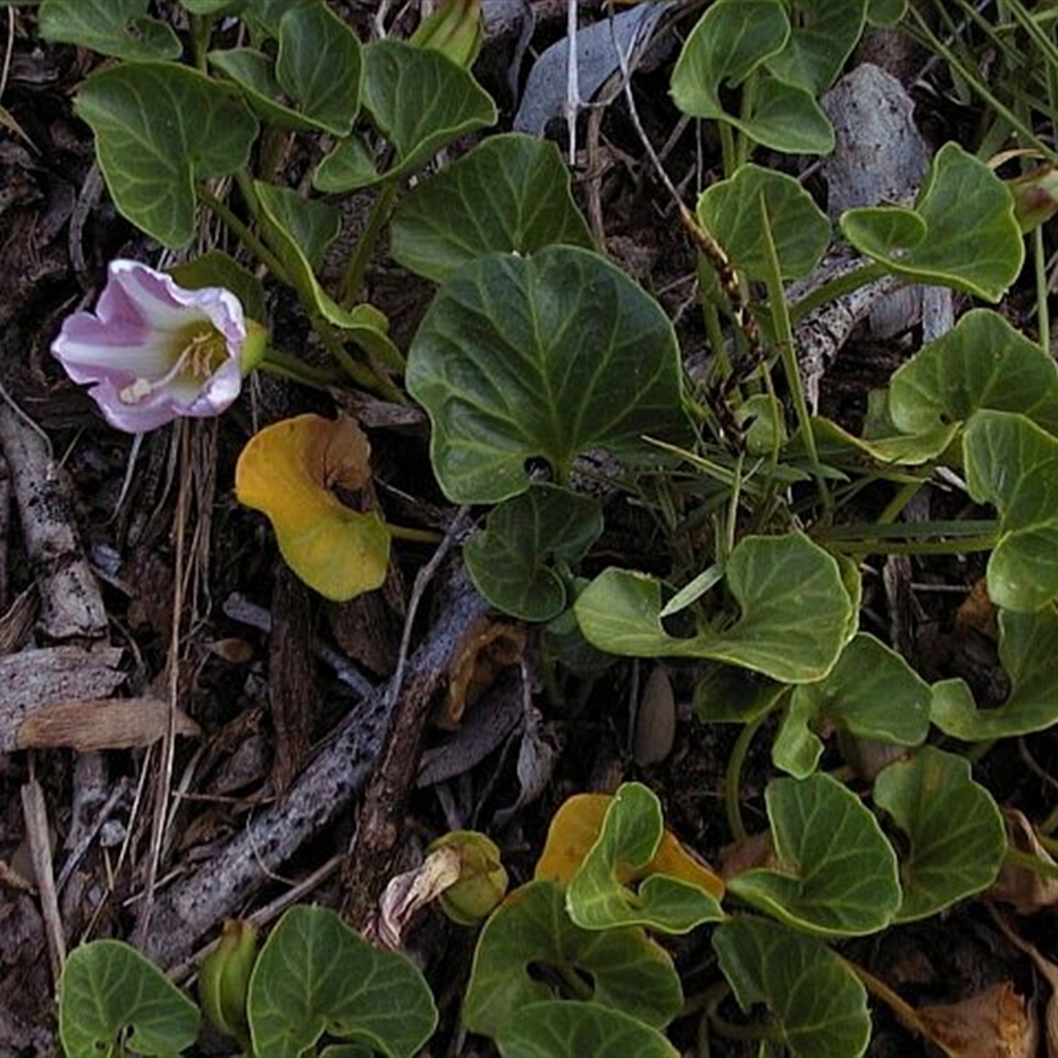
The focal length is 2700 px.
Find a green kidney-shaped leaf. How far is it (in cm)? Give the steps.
Pixel: (541, 368)
Opposite edges: (425, 407), (671, 325)
Size in pixels = sqrt((671 - 425)^2 + (407 - 325)^2) = 259 px
Real size: about 5.0 cm
Distance = focal length * real size / size in pixels = 2700 * 5.0 / 259 = 52.1 cm
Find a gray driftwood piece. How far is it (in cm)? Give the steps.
Pixel: (298, 804)
Opposite edges: (155, 958), (486, 606)
Size in pixels = sqrt((486 - 155)^2 + (958 - 606)^2) = 483 px
Real size: about 10.0 cm
Distance = focal length * real size / size in pixels = 2700 * 10.0 / 483 = 55.9 cm
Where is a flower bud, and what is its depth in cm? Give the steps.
Pixel: (229, 980)
Opposite edges: (225, 1034), (234, 919)
Size in pixels = sqrt((234 - 225)^2 + (1034 - 919)^2) = 115 px
Real size: about 2.2 cm
Distance = focal length * real size / size in pixels = 2700 * 2.2 / 115 = 51.7 cm
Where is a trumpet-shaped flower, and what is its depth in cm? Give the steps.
Pixel: (158, 348)
Opposite edges: (52, 345), (261, 343)
Size in pixels = sqrt((261 - 52)^2 + (345 - 343)^2) = 209 px
Real size: about 4.2 cm
Distance = focal length * real size / size in pixels = 2700 * 4.2 / 209 = 54.3 cm
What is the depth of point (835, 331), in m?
0.581
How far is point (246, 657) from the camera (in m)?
0.579
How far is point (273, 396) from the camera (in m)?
0.585
